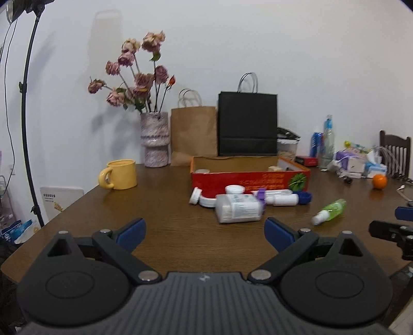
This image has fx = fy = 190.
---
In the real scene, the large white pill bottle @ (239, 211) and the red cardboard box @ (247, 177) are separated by 14.2 centimetres, point to point.
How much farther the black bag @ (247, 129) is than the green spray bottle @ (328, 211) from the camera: 44.6 centimetres.
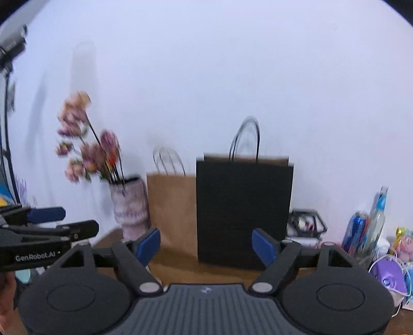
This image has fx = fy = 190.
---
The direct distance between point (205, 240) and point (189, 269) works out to 10.6 centimetres.
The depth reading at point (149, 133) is 63.3 centimetres.
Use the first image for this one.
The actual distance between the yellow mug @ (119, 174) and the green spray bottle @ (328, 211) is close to 55.8 centimetres.
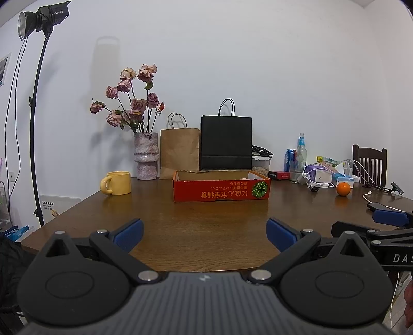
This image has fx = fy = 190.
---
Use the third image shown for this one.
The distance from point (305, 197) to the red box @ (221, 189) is 33.4 centimetres.
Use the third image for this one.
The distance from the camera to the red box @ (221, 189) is 61.4 centimetres.
